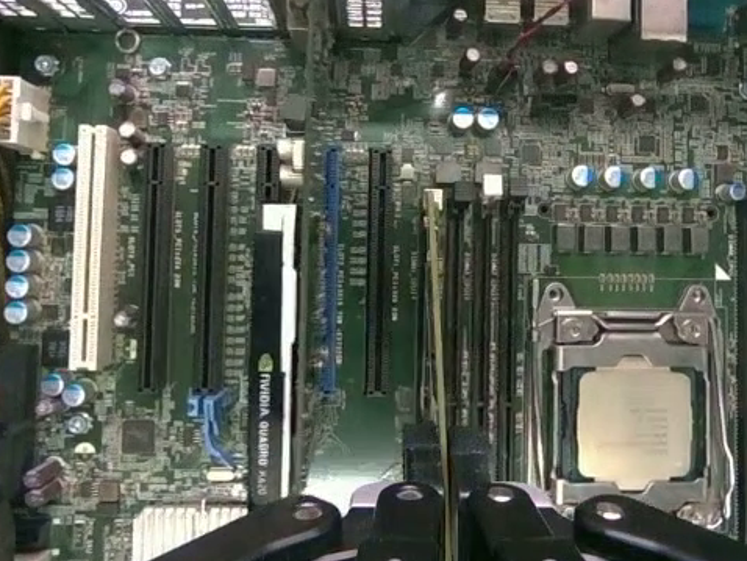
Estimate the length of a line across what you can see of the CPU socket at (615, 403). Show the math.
Actual span ≈ 7.4 cm
Opposite edges: (532, 402), (724, 406)
Span in the image = √((724 - 532)² + (406 - 402)²) = 192 px
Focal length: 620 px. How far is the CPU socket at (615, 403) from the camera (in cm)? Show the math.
Depth = focal length · actual span / span in the image = 620 · 7.4 / 192 = 23.9 cm
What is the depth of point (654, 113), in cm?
24.2
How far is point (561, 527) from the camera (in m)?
0.112
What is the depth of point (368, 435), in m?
0.230
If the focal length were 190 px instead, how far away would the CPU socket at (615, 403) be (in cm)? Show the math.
Depth = focal length · actual span / span in the image = 190 · 7.4 / 192 = 7.3 cm
